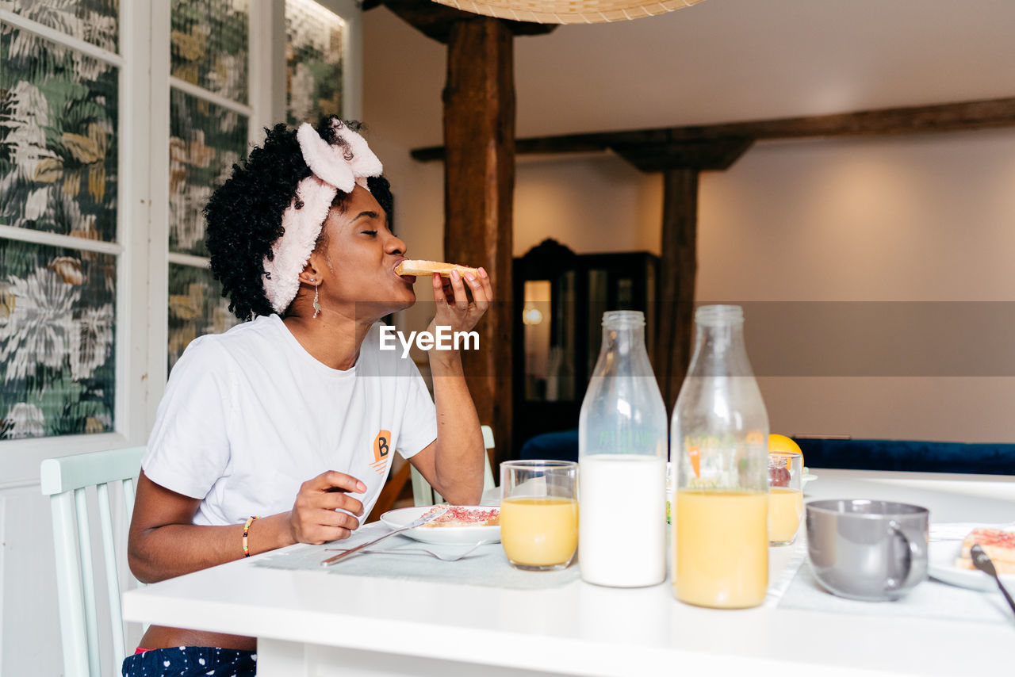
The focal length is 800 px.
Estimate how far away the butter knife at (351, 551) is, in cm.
97.8
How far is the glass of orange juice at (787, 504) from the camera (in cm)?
98.1
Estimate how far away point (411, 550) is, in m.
0.919
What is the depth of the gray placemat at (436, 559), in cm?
85.6
